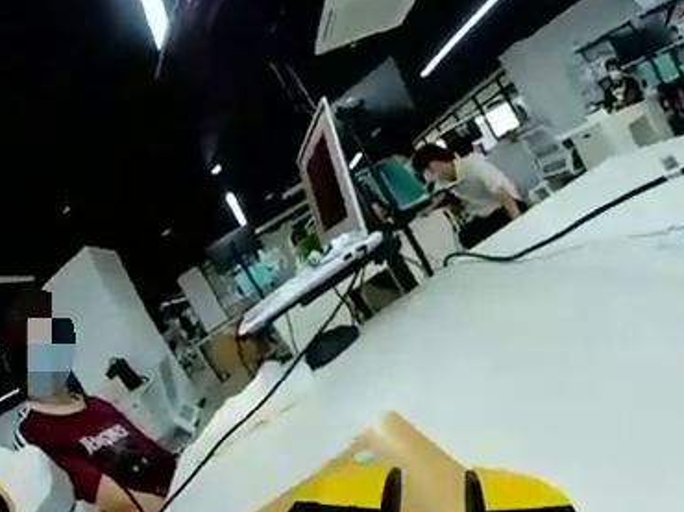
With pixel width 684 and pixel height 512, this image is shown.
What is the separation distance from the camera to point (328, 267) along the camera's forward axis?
603 mm

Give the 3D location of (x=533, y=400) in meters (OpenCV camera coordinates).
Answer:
(0.114, 0.088, 0.206)

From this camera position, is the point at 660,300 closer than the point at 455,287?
Yes

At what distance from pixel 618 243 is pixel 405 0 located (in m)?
3.358

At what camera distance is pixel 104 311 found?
12.592 feet

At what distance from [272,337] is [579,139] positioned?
373.9cm

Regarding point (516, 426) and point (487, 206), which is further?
point (487, 206)

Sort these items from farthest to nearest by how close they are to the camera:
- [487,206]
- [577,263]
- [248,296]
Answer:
[248,296] > [487,206] > [577,263]

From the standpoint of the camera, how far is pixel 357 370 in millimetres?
456

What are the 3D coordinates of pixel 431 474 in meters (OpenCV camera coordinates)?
(0.038, 0.103, 0.161)

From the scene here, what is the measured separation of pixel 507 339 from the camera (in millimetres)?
302

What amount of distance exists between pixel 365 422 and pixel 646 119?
148.26 inches

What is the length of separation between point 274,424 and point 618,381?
38.9 centimetres

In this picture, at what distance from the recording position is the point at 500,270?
1.626 ft

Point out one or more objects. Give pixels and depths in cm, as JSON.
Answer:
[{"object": "board", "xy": [385, 450], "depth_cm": 20.4}]

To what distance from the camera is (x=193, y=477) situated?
41.8cm

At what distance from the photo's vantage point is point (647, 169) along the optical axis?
0.531 meters

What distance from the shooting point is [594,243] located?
380mm
